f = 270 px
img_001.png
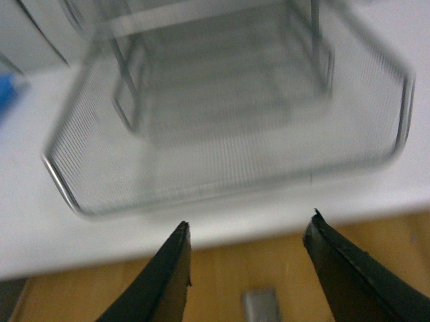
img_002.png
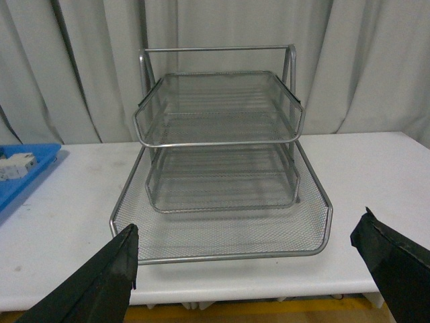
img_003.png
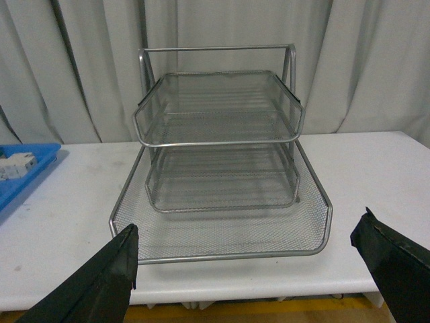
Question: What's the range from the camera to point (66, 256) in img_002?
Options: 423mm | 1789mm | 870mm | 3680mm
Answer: 423mm

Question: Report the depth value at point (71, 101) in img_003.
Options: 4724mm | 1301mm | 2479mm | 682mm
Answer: 682mm

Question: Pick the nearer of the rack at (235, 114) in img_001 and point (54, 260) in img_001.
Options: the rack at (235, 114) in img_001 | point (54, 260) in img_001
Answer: point (54, 260) in img_001

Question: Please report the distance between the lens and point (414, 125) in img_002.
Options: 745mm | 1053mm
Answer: 745mm

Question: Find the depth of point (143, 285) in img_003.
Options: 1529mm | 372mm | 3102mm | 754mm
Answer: 372mm

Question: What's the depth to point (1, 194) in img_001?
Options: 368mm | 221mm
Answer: 368mm

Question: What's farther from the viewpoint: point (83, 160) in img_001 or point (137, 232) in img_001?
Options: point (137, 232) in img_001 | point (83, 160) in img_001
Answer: point (137, 232) in img_001

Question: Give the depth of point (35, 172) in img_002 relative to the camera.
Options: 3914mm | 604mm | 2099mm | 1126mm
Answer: 604mm

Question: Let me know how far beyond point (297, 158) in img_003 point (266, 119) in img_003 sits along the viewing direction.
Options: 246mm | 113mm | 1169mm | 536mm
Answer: 246mm

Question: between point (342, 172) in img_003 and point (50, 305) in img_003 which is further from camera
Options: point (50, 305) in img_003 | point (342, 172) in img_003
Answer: point (342, 172) in img_003

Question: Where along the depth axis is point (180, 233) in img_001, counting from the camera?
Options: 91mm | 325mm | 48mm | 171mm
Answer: 91mm

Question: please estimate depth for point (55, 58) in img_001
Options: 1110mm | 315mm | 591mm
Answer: 591mm

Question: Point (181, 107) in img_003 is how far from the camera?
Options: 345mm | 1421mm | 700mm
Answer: 700mm

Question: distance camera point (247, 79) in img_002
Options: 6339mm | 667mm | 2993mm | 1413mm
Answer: 667mm

